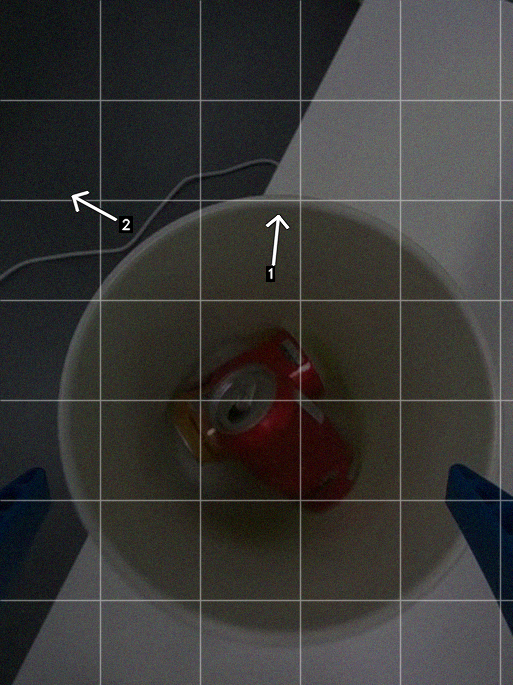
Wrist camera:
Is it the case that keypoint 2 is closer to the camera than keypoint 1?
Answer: No
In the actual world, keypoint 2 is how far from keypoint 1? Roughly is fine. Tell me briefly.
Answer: The distance is about 47 inches.
